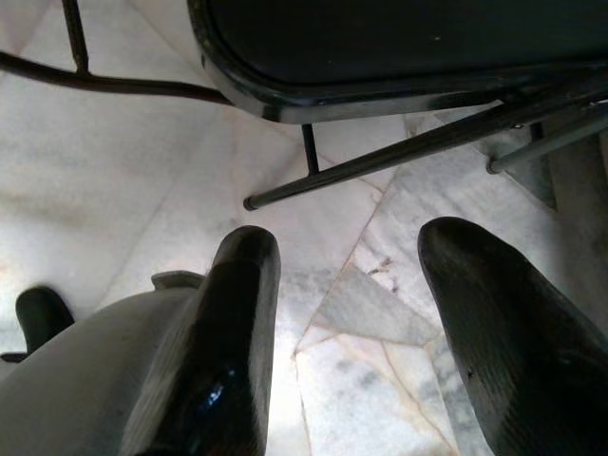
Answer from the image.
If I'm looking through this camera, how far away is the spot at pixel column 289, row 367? It's about 640 millimeters away.
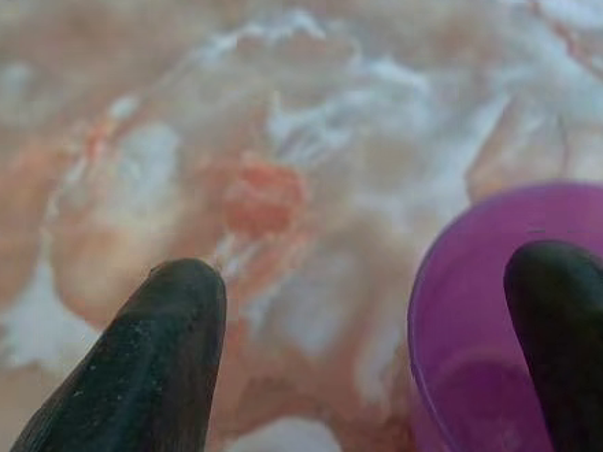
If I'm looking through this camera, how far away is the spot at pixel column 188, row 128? It's about 258 millimeters away.
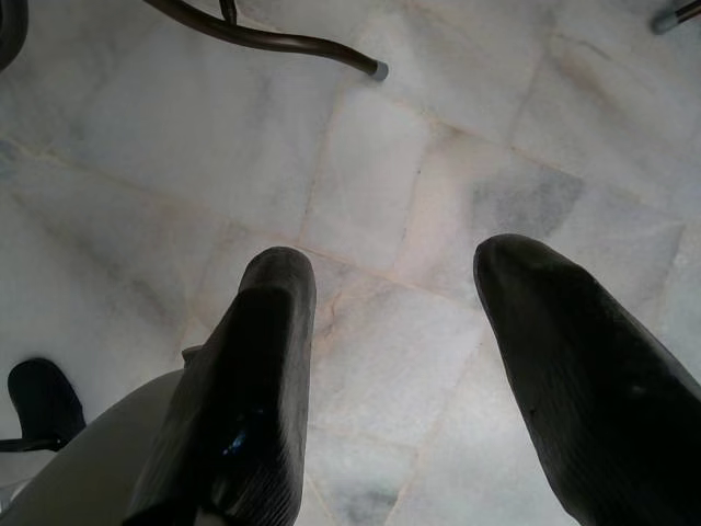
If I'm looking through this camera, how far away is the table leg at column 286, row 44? It's about 548 millimeters away.
